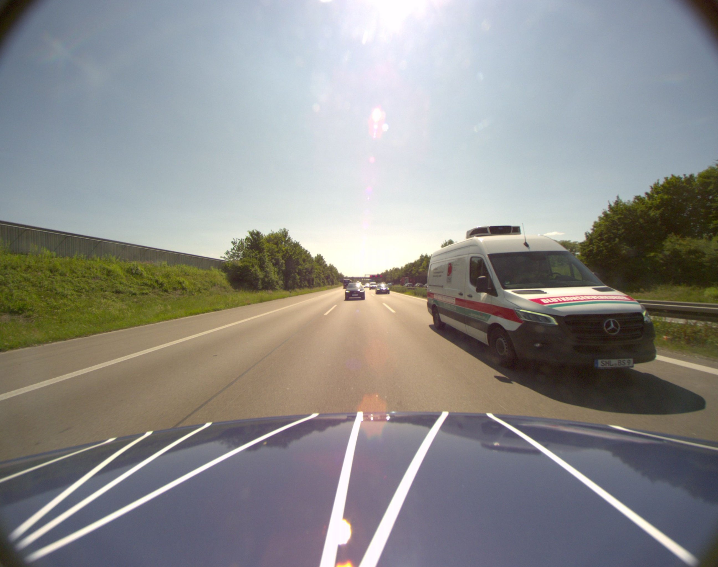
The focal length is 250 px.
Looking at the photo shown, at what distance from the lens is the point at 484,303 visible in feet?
20.3

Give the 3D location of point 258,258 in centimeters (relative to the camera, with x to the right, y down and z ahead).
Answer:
(-1522, -423, 3779)

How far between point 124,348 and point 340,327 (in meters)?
6.68

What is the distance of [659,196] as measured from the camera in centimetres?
2950

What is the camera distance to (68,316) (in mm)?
11736

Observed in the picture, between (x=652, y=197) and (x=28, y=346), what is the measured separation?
53952 mm

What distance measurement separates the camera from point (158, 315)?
45.4ft

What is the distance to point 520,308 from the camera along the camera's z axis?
622 cm

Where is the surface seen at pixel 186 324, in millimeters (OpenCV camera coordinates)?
(-8555, 1857, 12416)

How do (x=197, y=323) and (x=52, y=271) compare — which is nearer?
(x=197, y=323)

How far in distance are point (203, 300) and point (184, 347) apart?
629 inches

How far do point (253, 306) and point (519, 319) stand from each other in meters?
21.2

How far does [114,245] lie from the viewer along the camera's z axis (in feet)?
63.4

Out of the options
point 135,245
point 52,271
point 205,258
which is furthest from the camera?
point 205,258

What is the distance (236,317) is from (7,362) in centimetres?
794

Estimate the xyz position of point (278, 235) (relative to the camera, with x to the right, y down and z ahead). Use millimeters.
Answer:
(-16595, -10243, 51181)

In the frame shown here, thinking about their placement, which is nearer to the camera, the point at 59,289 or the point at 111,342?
the point at 111,342

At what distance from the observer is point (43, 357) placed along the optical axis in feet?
22.6

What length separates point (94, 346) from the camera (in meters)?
7.98

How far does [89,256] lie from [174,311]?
8083mm

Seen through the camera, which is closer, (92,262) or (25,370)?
(25,370)

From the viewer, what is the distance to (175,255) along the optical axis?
84.3ft

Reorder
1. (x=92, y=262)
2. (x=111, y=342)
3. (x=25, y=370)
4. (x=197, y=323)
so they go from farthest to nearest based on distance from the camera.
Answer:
(x=92, y=262) → (x=197, y=323) → (x=111, y=342) → (x=25, y=370)
